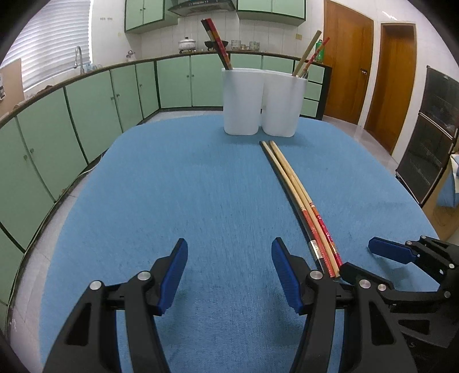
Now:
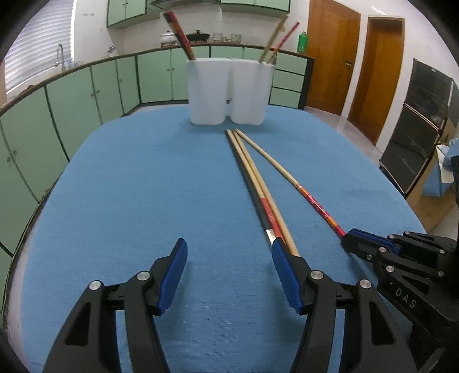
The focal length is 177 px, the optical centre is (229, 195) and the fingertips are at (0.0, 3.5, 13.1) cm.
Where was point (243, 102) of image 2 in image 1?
[277, 114]
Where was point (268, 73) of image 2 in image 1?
[301, 87]
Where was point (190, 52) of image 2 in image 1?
[227, 62]
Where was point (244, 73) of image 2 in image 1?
[278, 85]
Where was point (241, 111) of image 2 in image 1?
[274, 123]
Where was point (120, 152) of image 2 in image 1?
[154, 159]
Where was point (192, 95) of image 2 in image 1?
[228, 105]
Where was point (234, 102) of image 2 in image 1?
[267, 113]
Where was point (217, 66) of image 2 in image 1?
[253, 77]
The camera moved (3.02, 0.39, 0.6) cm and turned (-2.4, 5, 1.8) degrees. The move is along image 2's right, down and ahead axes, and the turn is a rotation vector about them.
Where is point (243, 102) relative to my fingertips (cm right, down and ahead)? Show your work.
In image 1: (277, 114)
Lens distortion: too large to triangulate
Estimated depth: about 27.8 cm
Right of the camera: about 2.6 cm
Down from the camera: about -16.2 cm
Offset = (right, down, depth) - fingertips = (2.6, -16.2, 27.8) - (0.0, 3.5, 13.1) = (2.6, -19.7, 14.7) cm
Between the fingers? no
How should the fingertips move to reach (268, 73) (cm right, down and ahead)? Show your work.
In image 1: (301, 87)
Lens distortion: too large to triangulate
Estimated depth: about 23.4 cm
Right of the camera: about 6.4 cm
Down from the camera: about -20.0 cm
Offset = (right, down, depth) - fingertips = (6.4, -20.0, 23.4) - (0.0, 3.5, 13.1) = (6.4, -23.5, 10.3) cm
Between the fingers? no
